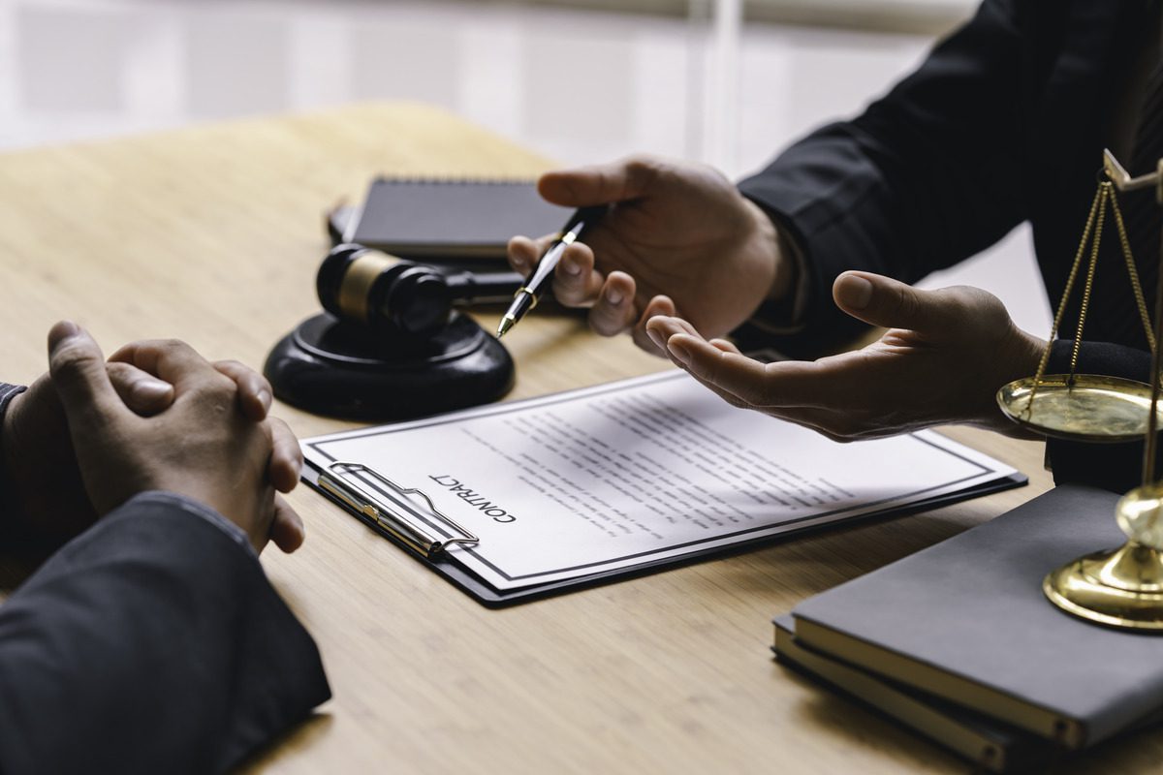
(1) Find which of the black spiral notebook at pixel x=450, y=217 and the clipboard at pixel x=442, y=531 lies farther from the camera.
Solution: The black spiral notebook, I'd say.
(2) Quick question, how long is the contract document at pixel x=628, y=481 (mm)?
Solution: 306mm or so.
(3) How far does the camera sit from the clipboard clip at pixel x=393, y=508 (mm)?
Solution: The camera is 876mm from the clipboard clip at pixel x=393, y=508.
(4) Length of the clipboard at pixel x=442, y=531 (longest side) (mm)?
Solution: It comes to about 294mm.
